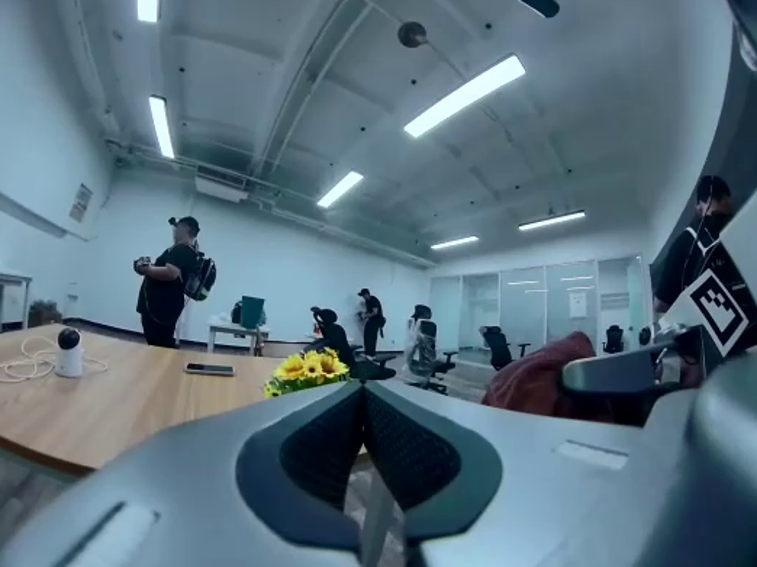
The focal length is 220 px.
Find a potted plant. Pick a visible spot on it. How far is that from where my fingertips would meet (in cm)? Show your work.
Where the fingertips would meet: at (375, 374), depth ≈ 11.0 cm
Potted plant: at (308, 367), depth ≈ 41.7 cm
Forward = object depth − fingertip depth = 41.7 − 11.0 = 30.7 cm
Right of the fingertips ≈ -11.5 cm
Down from the fingertips ≈ 13.7 cm
Distance = √(forward² + right² + down²) = √(30.7² + (-11.5)² + 13.7²) = 35.5 cm
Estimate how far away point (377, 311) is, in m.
4.927
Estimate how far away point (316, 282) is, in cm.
475.9
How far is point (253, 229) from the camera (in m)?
4.149
